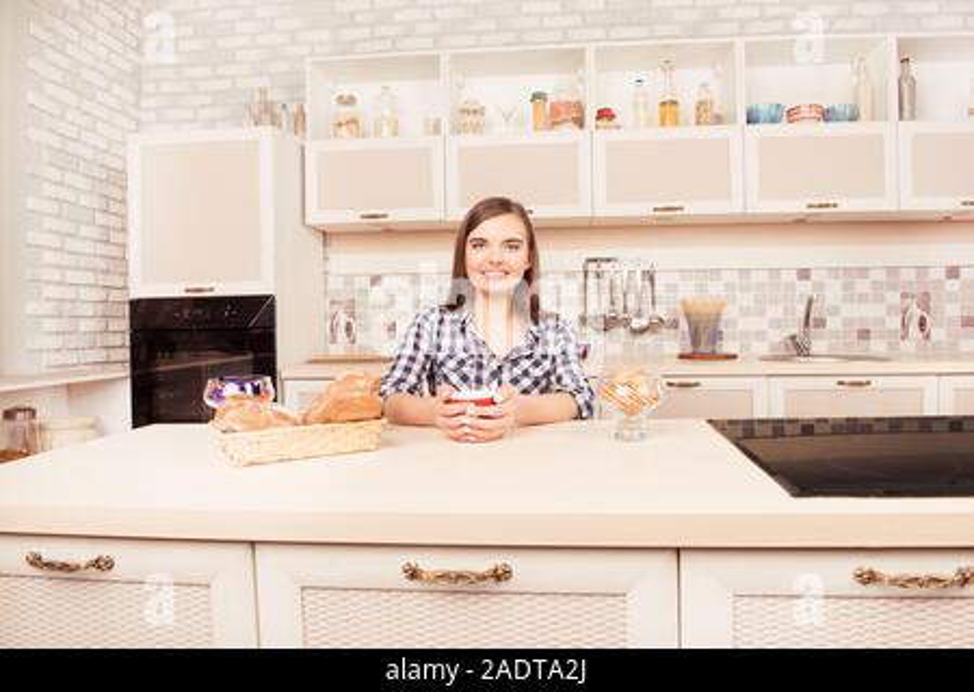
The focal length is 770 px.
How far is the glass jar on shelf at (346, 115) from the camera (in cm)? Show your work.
Opposite edges: (346, 92), (346, 138)
Actual size ≈ 20.9 cm
Apparent size = 138 − 92 = 46 px
Depth = focal length × actual size / apparent size = 770 × 20.9 / 46 = 349.8 cm
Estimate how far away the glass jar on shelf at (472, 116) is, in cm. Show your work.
Opposite edges: (470, 99), (470, 133)
Actual size ≈ 15.0 cm
Apparent size = 133 − 99 = 34 px
Depth = focal length × actual size / apparent size = 770 × 15.0 / 34 = 339.7 cm
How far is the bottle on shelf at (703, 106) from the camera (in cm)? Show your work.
Opposite edges: (705, 81), (705, 125)
Actual size ≈ 18.9 cm
Apparent size = 125 − 81 = 44 px
Depth = focal length × actual size / apparent size = 770 × 18.9 / 44 = 330.7 cm
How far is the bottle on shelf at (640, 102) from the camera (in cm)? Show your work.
Opposite edges: (641, 76), (641, 128)
Actual size ≈ 22.6 cm
Apparent size = 128 − 76 = 52 px
Depth = focal length × actual size / apparent size = 770 × 22.6 / 52 = 334.7 cm
